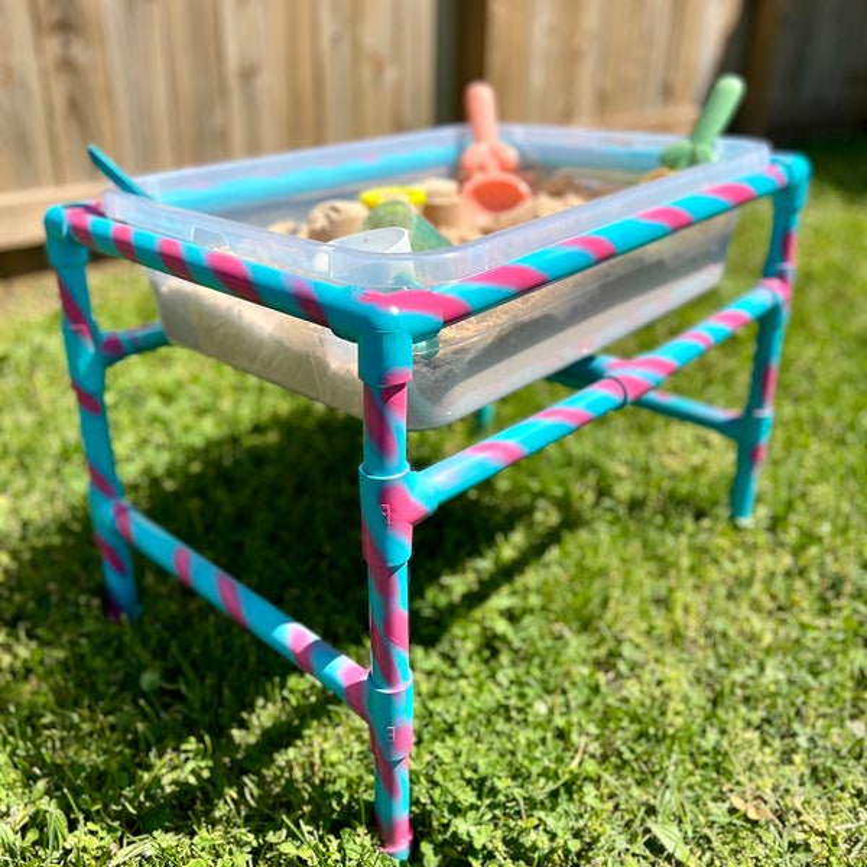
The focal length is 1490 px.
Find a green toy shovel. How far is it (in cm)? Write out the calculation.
Location: (707, 126)
Opposite edges: (675, 168), (742, 78)
Span in the image = sqrt((742 - 675)^2 + (168 - 78)^2) = 112 px
True span: about 13.1 cm
Depth = focal length * true span / span in the image = 1490 * 13.1 / 112 = 174.3 cm
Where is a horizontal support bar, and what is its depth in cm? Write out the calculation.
Location: (597, 396)
Opposite edges: (429, 489), (785, 289)
Span in the image = sqrt((785 - 429)^2 + (489 - 289)^2) = 408 px
True span: about 40.5 cm
Depth = focal length * true span / span in the image = 1490 * 40.5 / 408 = 147.9 cm
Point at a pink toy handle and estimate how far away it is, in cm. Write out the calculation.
Location: (484, 133)
Opposite edges: (476, 81), (492, 171)
Span in the image = sqrt((492 - 476)^2 + (171 - 81)^2) = 91 px
True span: about 11.5 cm
Depth = focal length * true span / span in the image = 1490 * 11.5 / 91 = 188.3 cm
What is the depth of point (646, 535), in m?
1.933
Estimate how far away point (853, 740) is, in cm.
158.2
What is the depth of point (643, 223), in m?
1.425
